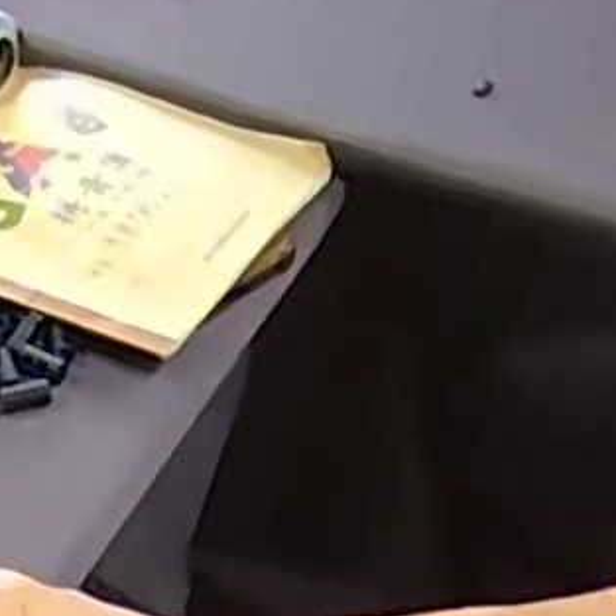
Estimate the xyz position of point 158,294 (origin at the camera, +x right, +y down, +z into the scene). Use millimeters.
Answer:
(-59, -5, 488)

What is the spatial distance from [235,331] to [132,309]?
0.042 metres

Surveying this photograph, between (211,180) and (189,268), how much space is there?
2.31 inches

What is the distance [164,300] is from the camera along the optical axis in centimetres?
48.5

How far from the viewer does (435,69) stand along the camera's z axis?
1109mm

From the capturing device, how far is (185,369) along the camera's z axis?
470 mm

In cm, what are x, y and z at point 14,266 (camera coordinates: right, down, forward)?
(-11.6, -1.6, 48.8)

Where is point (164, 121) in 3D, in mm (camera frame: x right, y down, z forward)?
(-66, -86, 570)

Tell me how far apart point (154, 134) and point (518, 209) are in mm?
166

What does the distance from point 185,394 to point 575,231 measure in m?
0.183

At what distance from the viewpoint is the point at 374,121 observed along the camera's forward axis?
1173 millimetres

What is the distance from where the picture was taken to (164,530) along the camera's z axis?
685mm

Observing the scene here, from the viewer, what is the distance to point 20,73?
1.989ft

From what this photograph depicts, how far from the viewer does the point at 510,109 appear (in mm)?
1131

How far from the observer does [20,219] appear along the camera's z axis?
512 millimetres

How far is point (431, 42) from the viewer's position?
1.087 metres
